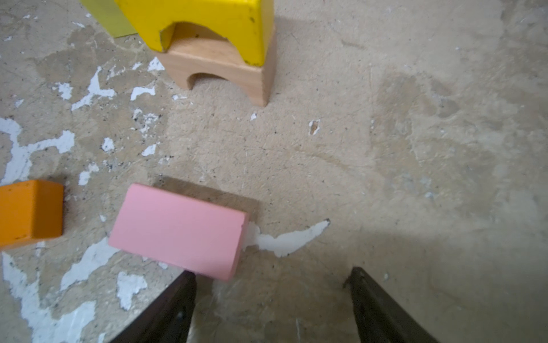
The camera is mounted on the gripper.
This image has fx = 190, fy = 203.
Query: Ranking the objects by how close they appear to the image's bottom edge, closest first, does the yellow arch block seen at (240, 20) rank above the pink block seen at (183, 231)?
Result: No.
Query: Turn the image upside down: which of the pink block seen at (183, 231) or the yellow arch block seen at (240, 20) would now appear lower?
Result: The yellow arch block.
